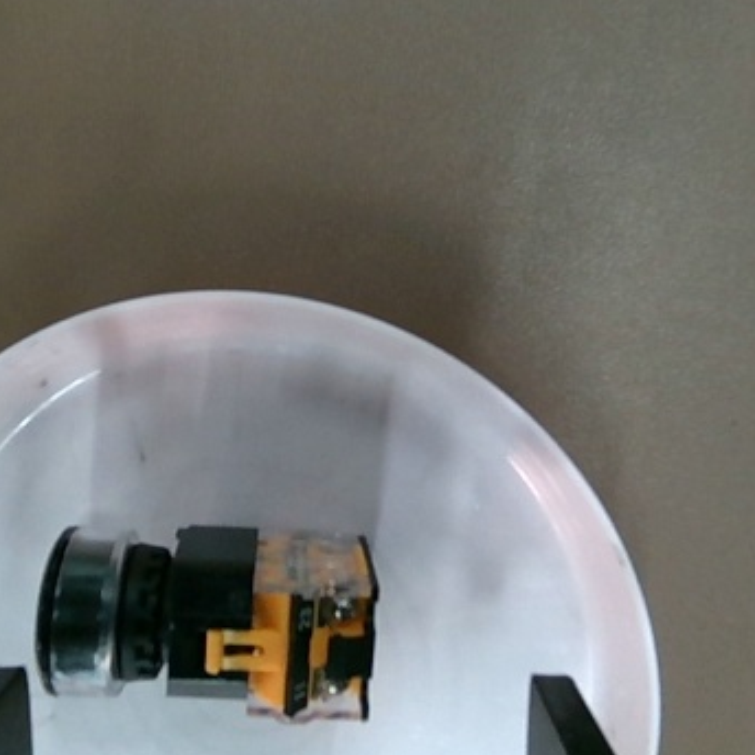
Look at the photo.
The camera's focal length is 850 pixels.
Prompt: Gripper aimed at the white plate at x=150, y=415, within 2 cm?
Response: no

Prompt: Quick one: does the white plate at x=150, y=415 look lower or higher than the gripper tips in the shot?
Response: higher

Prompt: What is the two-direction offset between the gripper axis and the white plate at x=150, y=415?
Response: left by 3.3 cm; up by 4.9 cm

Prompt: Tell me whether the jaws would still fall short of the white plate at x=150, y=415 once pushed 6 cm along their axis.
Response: no

